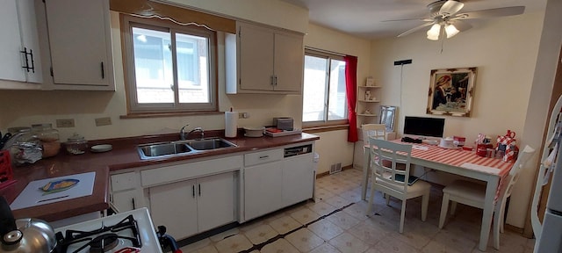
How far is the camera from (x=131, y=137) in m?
2.09

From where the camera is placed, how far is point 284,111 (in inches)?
122

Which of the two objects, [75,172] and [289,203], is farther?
[289,203]

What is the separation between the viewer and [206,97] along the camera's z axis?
255cm

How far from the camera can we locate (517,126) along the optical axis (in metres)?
2.74

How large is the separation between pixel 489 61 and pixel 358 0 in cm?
196

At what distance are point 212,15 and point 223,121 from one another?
108 centimetres

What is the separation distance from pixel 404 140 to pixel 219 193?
2.57 m

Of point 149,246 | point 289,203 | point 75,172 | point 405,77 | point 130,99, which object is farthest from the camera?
point 405,77

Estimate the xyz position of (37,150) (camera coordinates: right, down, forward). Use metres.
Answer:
(-1.65, 0.16, 1.56)

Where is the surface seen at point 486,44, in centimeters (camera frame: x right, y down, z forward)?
(263, -105, 294)

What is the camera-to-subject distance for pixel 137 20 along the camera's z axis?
80.7 inches

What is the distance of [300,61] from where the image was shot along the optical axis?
2.88 m

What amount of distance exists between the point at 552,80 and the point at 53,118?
4.24m

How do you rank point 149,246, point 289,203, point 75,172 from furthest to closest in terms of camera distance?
point 289,203
point 75,172
point 149,246

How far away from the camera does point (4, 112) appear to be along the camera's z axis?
1.63 m

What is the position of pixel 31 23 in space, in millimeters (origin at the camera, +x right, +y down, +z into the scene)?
(-1515, -625, 1396)

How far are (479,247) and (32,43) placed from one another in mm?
3720

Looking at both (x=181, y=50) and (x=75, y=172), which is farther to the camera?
(x=181, y=50)

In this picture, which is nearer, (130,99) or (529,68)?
(130,99)

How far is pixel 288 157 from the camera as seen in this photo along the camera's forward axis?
249 centimetres

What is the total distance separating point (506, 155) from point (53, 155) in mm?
4136

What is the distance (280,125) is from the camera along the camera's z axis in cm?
285
